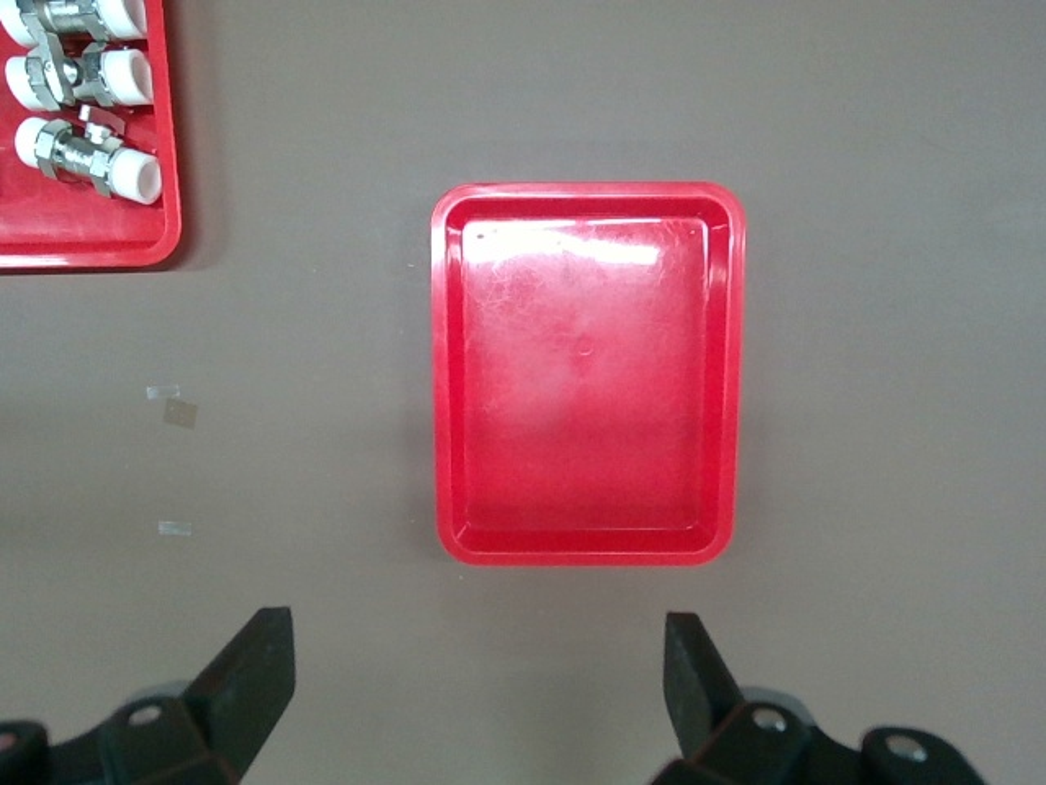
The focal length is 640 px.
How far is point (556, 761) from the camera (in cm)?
62.9
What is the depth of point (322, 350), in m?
0.578
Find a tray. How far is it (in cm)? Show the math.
Pixel: (585, 298)
Edge pixels: (588, 183), (588, 563)
Size in pixels = 563 - 183 = 380 px
True size ≈ 32.9 cm
Distance = focal length · true size / size in pixels = 640 · 32.9 / 380 = 55.4 cm
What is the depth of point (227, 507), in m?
0.600
